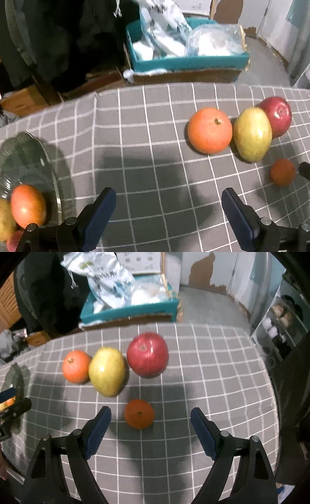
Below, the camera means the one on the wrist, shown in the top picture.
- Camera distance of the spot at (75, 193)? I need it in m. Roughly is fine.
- 0.17 metres
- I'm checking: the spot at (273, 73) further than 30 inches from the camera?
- yes
